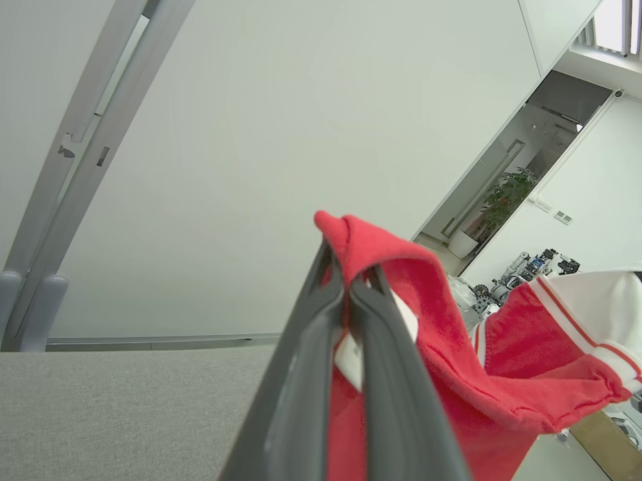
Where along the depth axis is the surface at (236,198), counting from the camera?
about 705mm

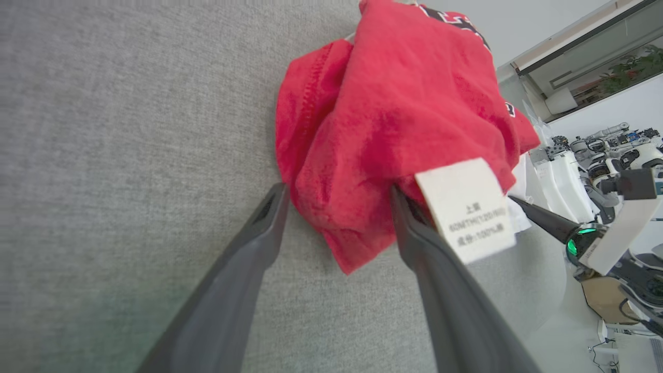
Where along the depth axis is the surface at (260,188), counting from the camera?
about 115mm

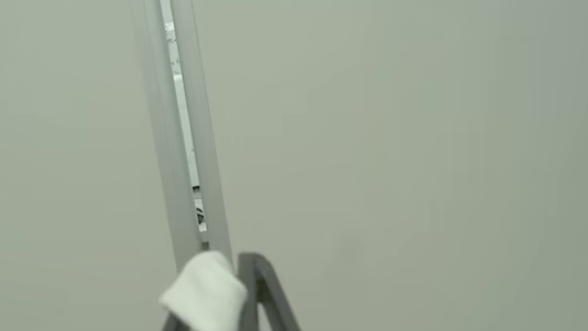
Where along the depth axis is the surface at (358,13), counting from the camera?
about 667mm

